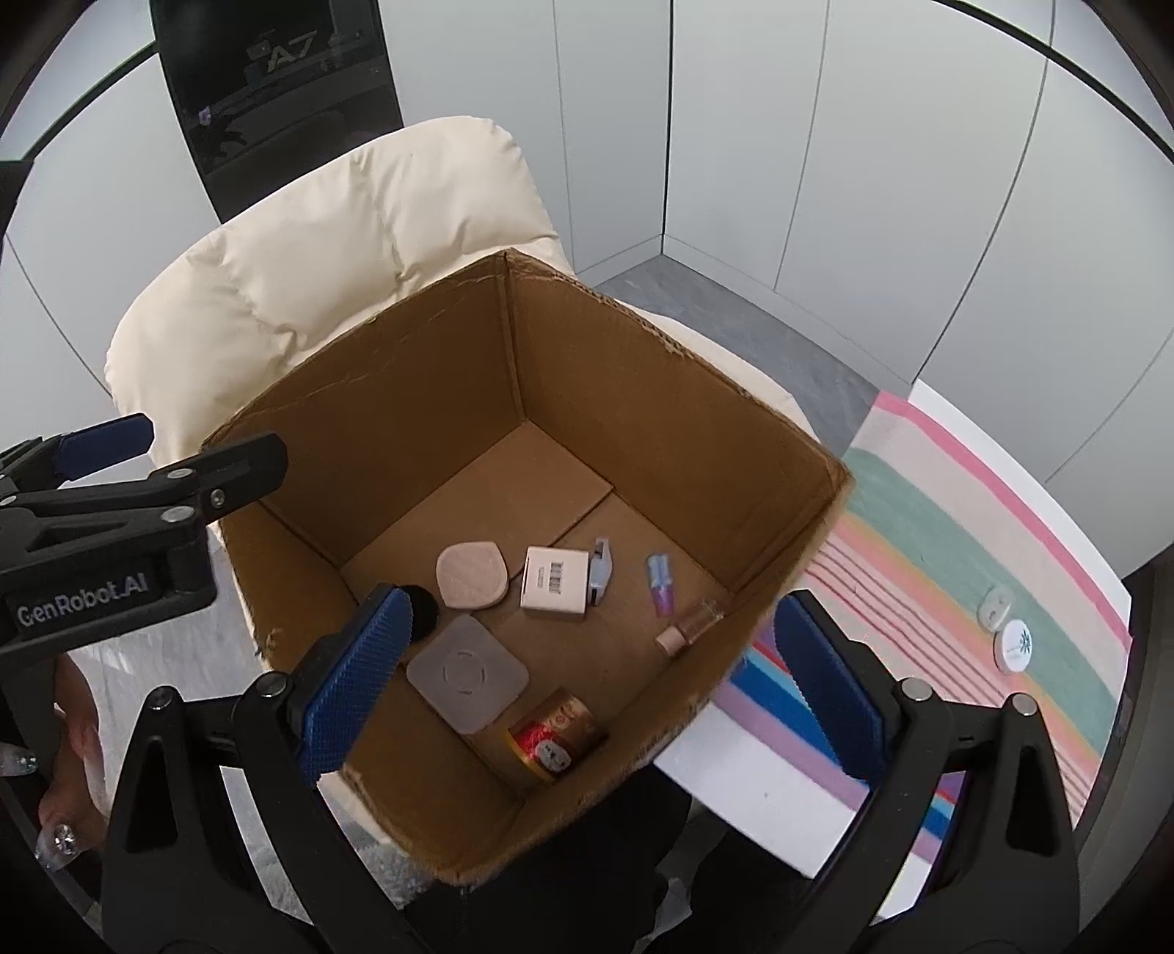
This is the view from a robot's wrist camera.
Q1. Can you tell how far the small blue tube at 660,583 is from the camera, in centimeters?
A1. Around 39.4 centimeters.

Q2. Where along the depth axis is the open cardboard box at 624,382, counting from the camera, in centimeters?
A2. Around 32.0 centimeters.

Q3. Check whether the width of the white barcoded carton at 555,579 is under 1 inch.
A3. No.

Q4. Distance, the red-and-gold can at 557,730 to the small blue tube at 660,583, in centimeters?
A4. Around 16.3 centimeters.

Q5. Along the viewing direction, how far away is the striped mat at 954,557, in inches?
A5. Around 13.6 inches.

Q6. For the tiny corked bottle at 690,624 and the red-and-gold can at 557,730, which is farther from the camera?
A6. The tiny corked bottle.

